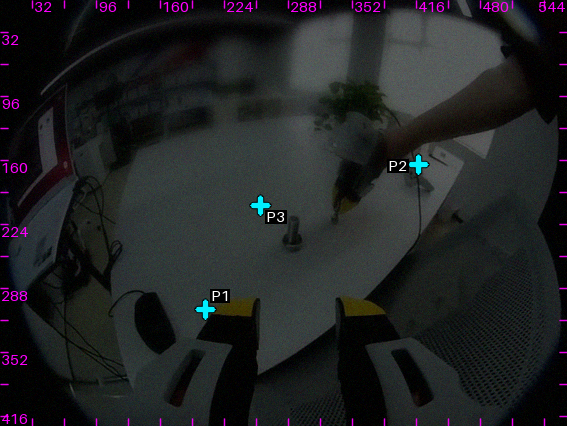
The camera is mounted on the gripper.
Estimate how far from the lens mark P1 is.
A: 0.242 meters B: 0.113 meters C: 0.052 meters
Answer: A
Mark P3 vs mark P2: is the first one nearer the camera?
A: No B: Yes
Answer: B
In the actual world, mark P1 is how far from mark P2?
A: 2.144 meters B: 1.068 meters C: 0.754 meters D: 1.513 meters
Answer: B
